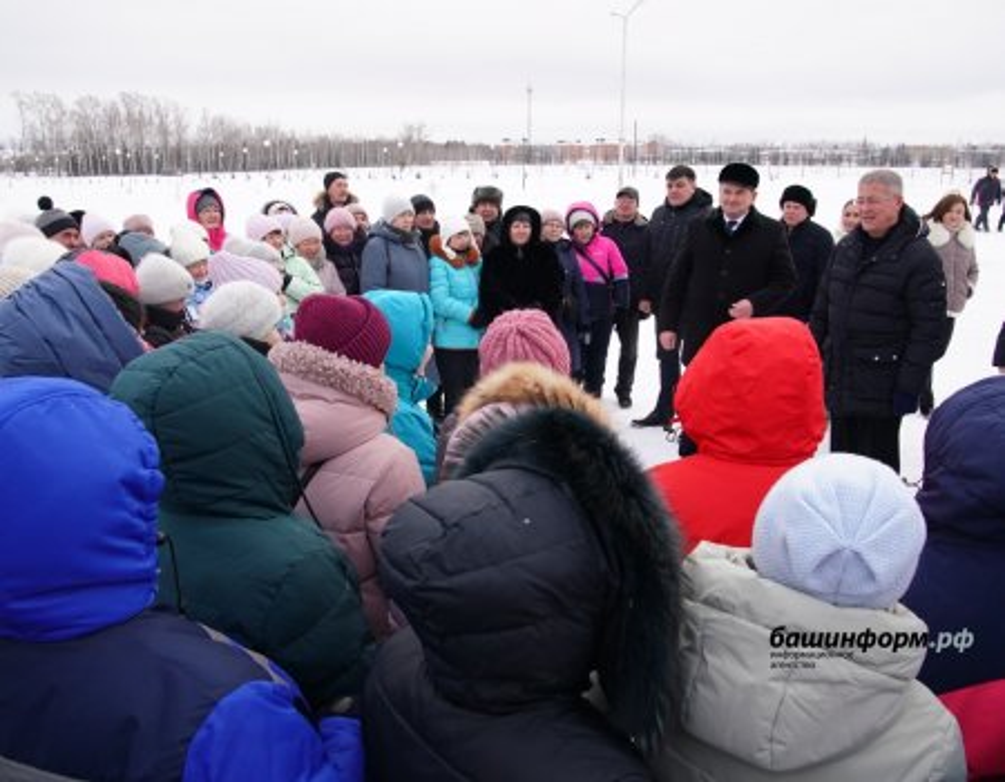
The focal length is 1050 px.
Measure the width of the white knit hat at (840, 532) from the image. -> Approx. 0.23 m
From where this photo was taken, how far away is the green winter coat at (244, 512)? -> Approx. 1.71 m
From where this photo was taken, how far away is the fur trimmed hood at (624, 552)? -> Approx. 1.38 m
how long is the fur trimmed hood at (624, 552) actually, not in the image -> Approx. 0.44 m
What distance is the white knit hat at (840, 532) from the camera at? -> Approx. 1.44 m
